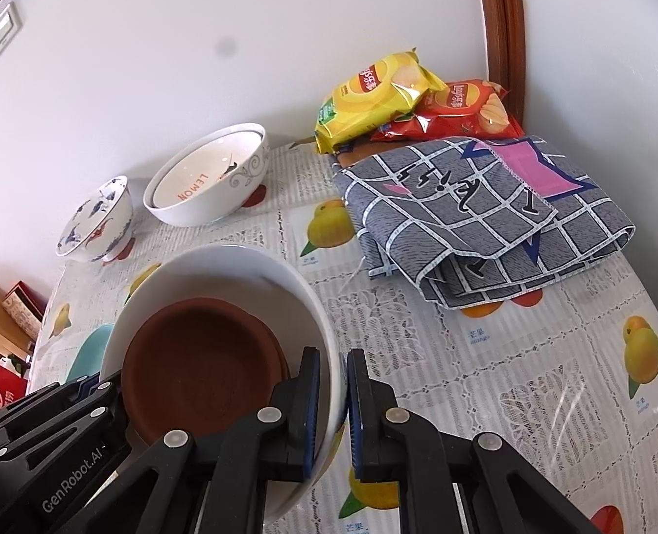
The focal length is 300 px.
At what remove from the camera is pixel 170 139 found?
17.32 inches

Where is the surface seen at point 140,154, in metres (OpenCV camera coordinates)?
(-0.339, -0.207, 0.442)

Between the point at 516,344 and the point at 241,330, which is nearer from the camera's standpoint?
the point at 241,330

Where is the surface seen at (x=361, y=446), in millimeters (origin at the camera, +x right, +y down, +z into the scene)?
(8, 45, 67)

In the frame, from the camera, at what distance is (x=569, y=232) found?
0.209m

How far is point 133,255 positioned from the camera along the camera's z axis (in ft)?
1.325

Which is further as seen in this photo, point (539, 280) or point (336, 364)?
point (539, 280)

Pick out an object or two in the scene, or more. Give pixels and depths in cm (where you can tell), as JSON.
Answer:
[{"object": "blue-patterned footed bowl", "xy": [97, 221]}, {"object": "brown clay bowl", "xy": [199, 363], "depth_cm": 12.4}, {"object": "large white bowl", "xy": [229, 270], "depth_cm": 13.4}, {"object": "folded grey checked cloth", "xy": [483, 211], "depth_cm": 24.8}]

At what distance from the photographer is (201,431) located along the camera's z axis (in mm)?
109

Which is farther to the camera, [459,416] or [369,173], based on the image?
[369,173]

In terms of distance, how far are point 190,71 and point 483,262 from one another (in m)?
0.483

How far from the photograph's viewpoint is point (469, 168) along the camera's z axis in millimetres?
269

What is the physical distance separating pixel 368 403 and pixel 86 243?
45.8cm

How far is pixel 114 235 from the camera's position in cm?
38.2

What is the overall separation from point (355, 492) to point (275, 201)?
33.2cm

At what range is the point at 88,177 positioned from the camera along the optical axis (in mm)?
433

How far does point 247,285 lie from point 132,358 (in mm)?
64

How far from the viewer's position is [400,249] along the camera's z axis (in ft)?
0.666
